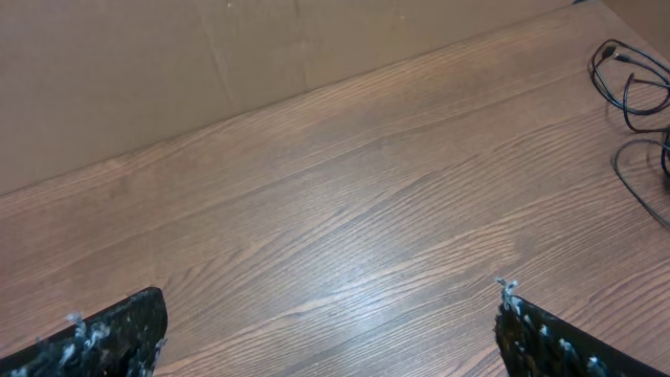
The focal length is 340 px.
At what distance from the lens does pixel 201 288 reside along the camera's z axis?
1.730 feet

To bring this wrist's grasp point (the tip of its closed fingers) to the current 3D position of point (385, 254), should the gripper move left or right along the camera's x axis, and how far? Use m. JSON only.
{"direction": "right", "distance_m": 0.080}

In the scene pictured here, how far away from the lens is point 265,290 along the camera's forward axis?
0.526 meters

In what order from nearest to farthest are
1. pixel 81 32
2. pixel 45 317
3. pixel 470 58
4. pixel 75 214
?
pixel 81 32 < pixel 45 317 < pixel 75 214 < pixel 470 58

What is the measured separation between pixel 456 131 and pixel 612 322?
38.7 cm

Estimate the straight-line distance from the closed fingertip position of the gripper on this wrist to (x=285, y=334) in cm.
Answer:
44.9

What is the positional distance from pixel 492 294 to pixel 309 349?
0.952 ft

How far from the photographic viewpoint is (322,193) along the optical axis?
0.594m

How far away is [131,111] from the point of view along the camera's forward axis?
1.826ft

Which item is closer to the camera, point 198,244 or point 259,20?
point 259,20

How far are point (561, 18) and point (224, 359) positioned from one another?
3.202 ft

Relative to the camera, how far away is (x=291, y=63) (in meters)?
0.609

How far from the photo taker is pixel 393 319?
508mm

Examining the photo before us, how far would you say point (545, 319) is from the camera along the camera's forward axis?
0.076 m

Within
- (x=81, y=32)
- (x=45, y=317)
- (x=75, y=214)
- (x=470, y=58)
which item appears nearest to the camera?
(x=81, y=32)

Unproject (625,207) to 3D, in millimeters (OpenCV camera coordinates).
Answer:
(499, 32, 581)

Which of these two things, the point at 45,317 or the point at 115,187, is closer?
the point at 45,317

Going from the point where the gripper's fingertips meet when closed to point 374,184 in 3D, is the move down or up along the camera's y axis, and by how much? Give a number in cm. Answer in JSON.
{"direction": "up", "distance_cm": 4.1}

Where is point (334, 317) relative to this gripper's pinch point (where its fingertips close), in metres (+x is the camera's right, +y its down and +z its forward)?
(-0.002, 0.159, 0.414)

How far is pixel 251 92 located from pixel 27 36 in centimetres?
30.9

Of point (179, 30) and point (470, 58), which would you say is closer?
point (179, 30)

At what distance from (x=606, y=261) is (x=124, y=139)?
840mm

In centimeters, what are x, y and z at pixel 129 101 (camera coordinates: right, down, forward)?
(-32.9, -14.0, 53.7)

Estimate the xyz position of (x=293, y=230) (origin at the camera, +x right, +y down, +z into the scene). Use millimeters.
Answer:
(-71, 69, 566)

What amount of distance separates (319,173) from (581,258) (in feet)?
1.486

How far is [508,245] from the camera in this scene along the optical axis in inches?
21.83

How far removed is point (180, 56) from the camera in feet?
1.666
